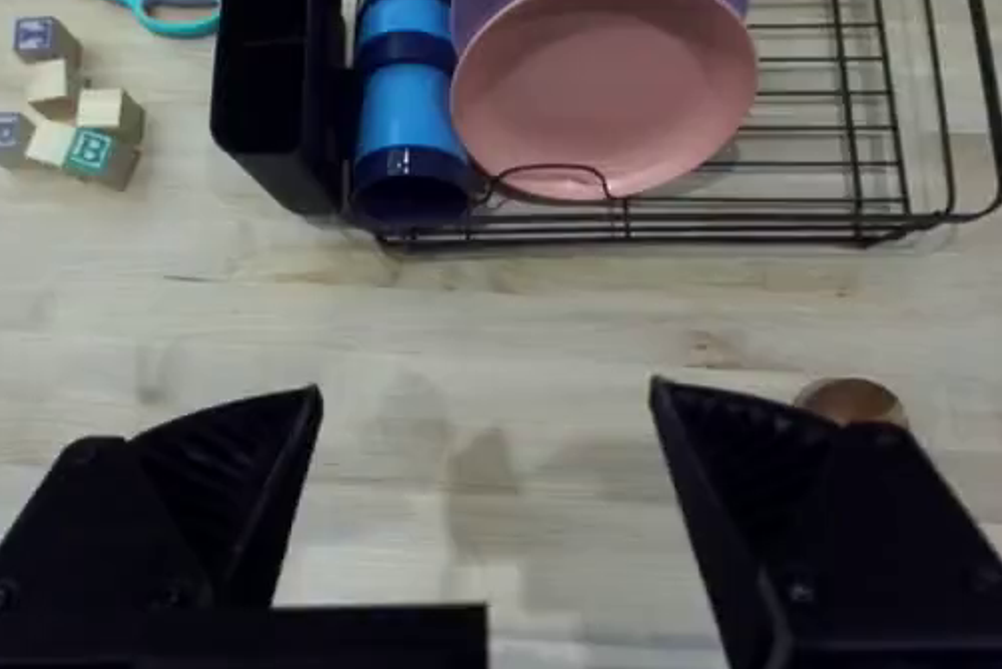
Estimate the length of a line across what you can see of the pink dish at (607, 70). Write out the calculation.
Physical span ≈ 17.4 cm
Opposite edges: (452, 91), (755, 91)
Span in pixels = 755 - 452 = 303 px
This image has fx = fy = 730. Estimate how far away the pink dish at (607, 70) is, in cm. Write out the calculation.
Depth = focal length × physical span / span in pixels = 730 × 17.4 / 303 = 41.9 cm
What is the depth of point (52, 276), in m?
0.522
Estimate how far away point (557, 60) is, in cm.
42.1
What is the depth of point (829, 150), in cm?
52.8
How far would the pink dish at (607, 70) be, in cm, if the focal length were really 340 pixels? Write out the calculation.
Depth = focal length × physical span / span in pixels = 340 × 17.4 / 303 = 19.5 cm
